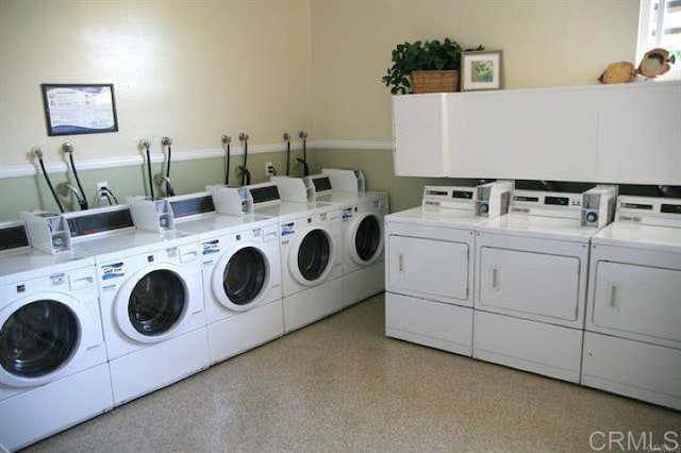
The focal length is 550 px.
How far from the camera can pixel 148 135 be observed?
399 centimetres

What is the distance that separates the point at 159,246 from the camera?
3188mm

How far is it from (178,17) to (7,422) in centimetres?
289

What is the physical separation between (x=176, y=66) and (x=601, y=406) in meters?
3.58

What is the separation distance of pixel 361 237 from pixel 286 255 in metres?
0.99

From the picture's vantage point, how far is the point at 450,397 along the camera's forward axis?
3.14m

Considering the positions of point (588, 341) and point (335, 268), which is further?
point (335, 268)

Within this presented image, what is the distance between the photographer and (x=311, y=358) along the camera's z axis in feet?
12.0

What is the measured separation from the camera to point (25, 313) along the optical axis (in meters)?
2.77

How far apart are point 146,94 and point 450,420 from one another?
9.74ft

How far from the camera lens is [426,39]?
4383mm

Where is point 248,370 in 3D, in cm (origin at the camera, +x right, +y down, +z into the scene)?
(-59, 92, 353)

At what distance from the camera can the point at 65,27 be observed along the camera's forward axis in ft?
11.5

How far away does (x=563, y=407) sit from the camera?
3.00 m

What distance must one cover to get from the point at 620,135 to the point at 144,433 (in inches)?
125

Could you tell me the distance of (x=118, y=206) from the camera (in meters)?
3.56

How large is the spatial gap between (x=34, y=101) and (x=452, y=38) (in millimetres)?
2936

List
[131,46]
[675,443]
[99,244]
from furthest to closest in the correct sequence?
1. [131,46]
2. [99,244]
3. [675,443]

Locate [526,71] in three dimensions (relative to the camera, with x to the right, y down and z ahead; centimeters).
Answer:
(131, -109, 392)

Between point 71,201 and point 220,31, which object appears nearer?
point 71,201

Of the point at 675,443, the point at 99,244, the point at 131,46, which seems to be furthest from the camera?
the point at 131,46

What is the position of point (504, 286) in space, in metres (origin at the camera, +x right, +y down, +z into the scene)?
(1.00, 0.37, 3.38)

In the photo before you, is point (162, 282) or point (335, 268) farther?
point (335, 268)
